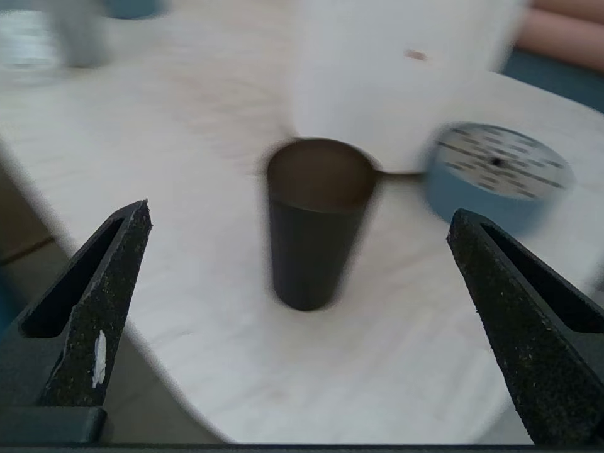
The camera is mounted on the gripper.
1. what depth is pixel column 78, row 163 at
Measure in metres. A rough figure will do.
0.45 m
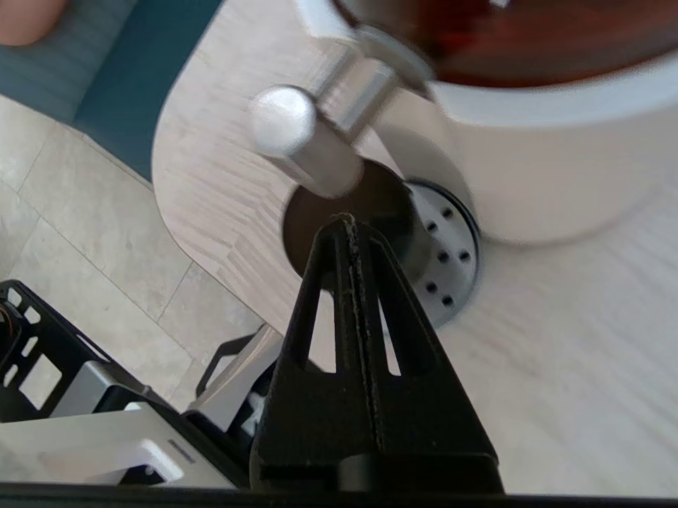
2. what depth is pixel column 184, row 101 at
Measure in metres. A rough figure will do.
0.51 m
